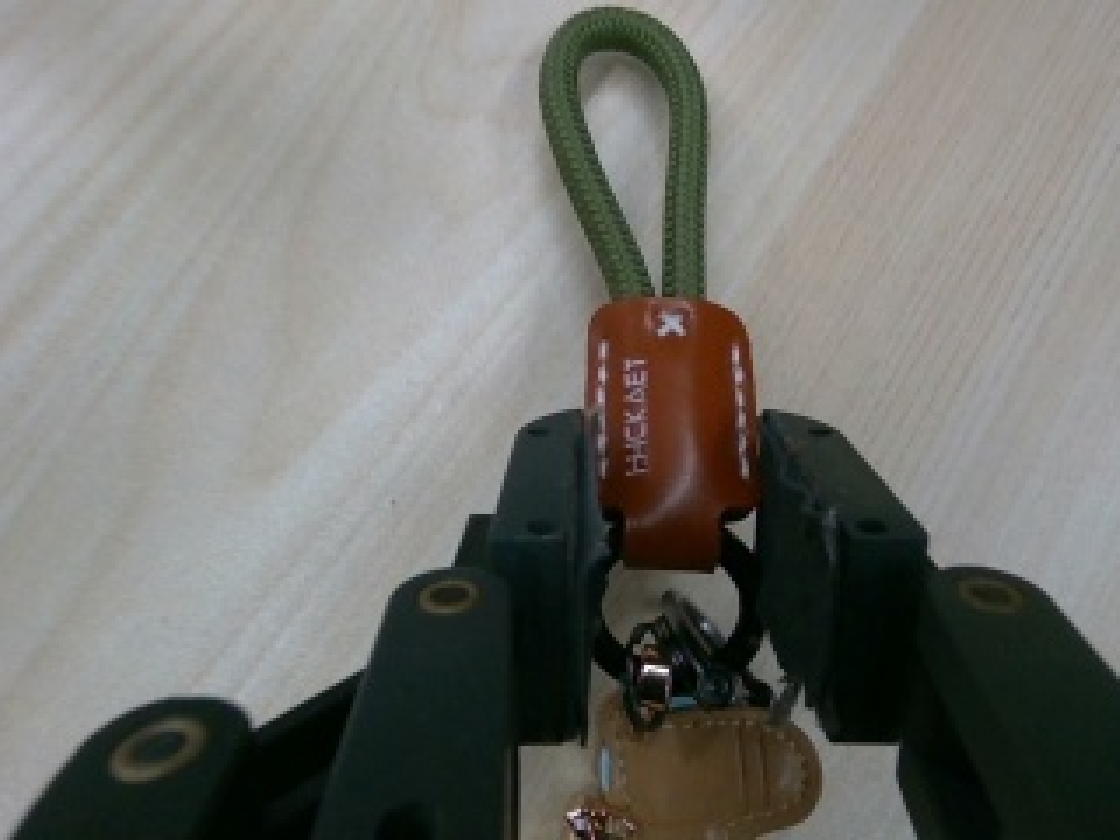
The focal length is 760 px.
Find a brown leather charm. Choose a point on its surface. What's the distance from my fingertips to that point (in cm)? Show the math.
Where the fingertips would meet: pixel (677, 470), depth ≈ 11.4 cm
Brown leather charm: pixel (670, 397), depth ≈ 9.7 cm
Forward = object depth − fingertip depth = 9.7 − 11.4 = -1.7 cm
Right of the fingertips ≈ -0.2 cm
Down from the fingertips ≈ -1.0 cm
Distance = √(forward² + right² + down²) = √((-1.7)² + (-0.2)² + (-1.0)²) = 2.0 cm
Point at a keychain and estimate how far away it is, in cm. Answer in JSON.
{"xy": [708, 761], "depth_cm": 8.9}
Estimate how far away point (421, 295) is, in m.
0.137
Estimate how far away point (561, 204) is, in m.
0.142
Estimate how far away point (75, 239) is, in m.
0.135
